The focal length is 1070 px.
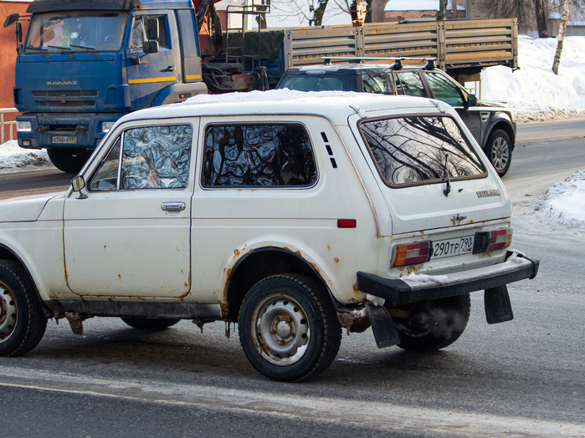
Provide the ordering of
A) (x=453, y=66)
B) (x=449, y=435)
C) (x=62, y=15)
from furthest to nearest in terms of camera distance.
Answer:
(x=453, y=66), (x=62, y=15), (x=449, y=435)

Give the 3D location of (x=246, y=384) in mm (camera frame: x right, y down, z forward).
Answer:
(-274, 984, 6377)

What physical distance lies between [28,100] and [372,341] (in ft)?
37.1

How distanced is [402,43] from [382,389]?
14729 millimetres

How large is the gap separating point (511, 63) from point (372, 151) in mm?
16156

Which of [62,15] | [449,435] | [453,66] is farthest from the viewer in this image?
[453,66]

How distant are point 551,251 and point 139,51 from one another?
816 centimetres

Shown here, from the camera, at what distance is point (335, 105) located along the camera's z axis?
6.31m

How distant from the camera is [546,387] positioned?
629cm

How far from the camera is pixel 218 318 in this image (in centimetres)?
664

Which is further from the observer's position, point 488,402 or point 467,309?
point 467,309

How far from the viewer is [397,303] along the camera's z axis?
19.4 ft

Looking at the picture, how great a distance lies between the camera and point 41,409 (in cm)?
591

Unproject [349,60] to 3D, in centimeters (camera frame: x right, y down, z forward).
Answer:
(90, -253, 1711)

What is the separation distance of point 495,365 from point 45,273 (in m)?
2.94

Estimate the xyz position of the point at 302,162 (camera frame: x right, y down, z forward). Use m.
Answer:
(0.06, -0.33, 6.29)

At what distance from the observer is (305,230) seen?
614 centimetres

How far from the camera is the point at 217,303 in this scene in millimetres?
6560

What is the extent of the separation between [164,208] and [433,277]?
5.53 feet

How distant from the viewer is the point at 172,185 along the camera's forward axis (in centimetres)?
664

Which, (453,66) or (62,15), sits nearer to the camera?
(62,15)

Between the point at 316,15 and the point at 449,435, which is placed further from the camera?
the point at 316,15

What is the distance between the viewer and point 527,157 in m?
20.2
